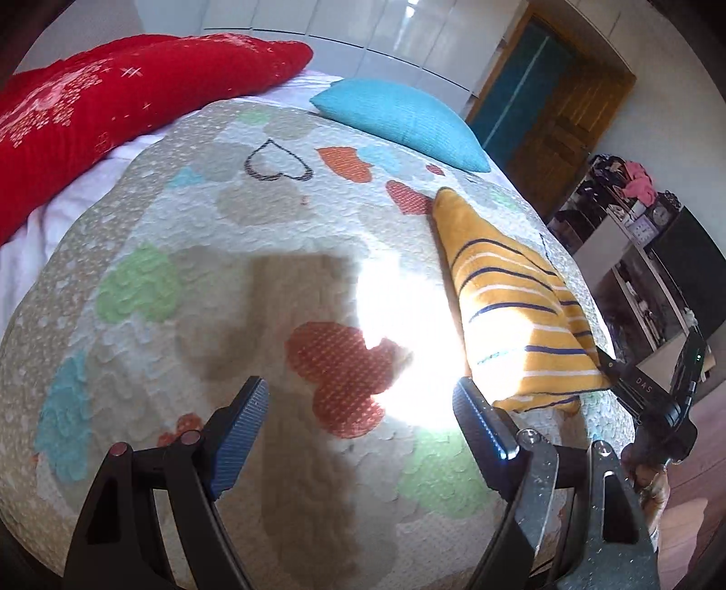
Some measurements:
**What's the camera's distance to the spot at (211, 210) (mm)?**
262 mm.

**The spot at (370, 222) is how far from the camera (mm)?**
336 mm.

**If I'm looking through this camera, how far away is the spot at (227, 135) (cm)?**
36.5 cm.

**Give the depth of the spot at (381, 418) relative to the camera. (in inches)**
7.5 in.

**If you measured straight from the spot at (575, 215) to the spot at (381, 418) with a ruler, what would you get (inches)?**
98.0 in.

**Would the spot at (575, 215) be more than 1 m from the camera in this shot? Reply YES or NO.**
YES.

